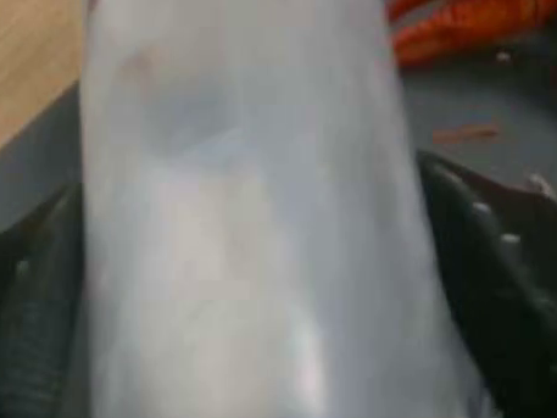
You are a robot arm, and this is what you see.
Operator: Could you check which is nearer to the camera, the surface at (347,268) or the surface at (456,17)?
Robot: the surface at (347,268)
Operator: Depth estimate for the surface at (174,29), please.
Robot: roughly 10.6 centimeters
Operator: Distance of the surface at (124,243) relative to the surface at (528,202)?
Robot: roughly 7.2 centimeters
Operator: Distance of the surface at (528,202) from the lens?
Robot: roughly 11.4 centimeters
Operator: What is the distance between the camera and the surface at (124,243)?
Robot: roughly 9.7 centimeters
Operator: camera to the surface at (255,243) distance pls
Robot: roughly 9.4 centimeters
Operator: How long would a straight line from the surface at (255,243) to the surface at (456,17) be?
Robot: roughly 11.0 centimeters
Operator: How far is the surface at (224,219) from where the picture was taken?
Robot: roughly 9.5 centimeters
